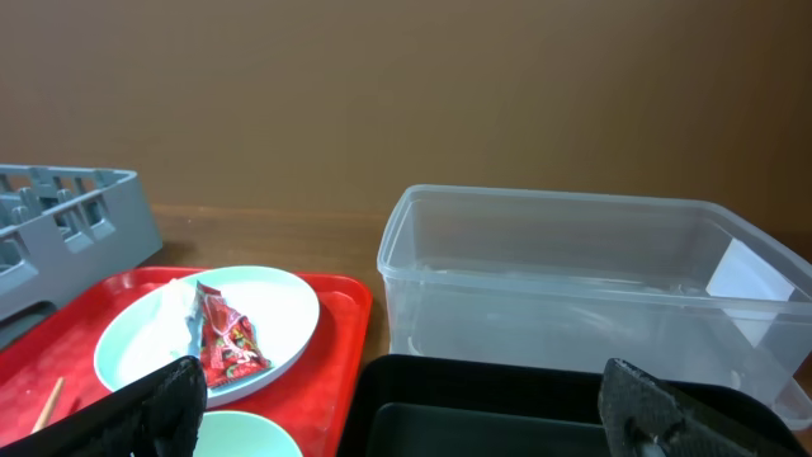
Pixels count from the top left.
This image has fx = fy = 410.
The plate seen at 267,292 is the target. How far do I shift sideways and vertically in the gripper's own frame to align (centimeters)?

14 centimeters left; 17 centimeters down

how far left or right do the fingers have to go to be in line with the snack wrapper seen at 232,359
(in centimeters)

14 centimeters left

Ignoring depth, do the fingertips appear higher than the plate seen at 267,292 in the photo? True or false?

false

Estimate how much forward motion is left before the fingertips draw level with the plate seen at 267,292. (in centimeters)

29 centimeters

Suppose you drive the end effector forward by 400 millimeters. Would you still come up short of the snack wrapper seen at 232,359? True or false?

false

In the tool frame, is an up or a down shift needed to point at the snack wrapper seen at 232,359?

down

